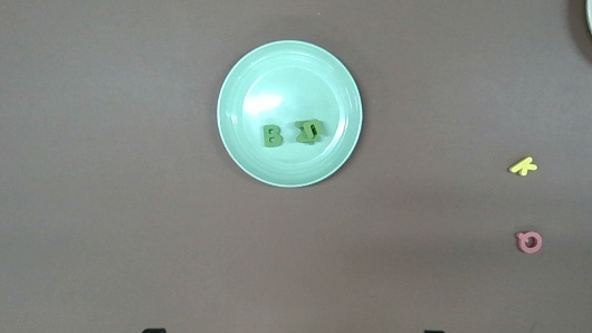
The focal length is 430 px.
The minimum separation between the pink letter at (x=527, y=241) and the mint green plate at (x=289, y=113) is 27.8 centimeters.
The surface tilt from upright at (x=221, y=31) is 90°.
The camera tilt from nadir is 5°.
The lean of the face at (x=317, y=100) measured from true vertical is 89°.
